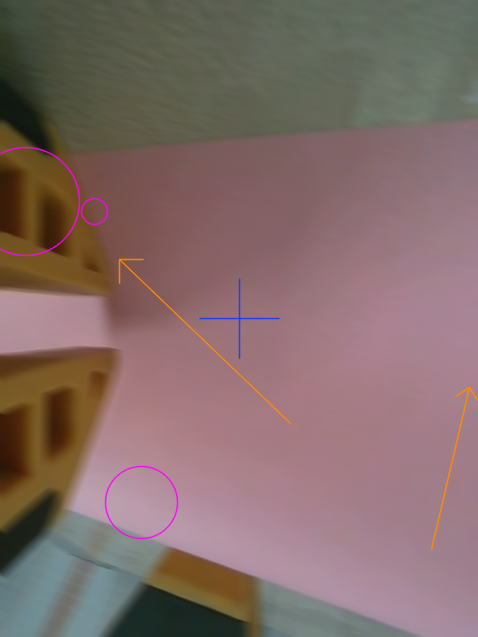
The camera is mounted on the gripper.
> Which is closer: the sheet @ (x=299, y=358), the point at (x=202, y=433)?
the sheet @ (x=299, y=358)
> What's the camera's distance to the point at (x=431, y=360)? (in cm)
7.5 cm
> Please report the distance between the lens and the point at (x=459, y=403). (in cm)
8.1 cm
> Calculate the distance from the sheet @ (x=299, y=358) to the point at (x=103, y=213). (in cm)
5.1 cm
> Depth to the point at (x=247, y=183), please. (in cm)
6.1 cm
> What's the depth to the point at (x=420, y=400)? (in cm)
8.4 cm
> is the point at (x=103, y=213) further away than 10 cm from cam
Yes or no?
no
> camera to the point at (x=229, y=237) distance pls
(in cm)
7.0 cm
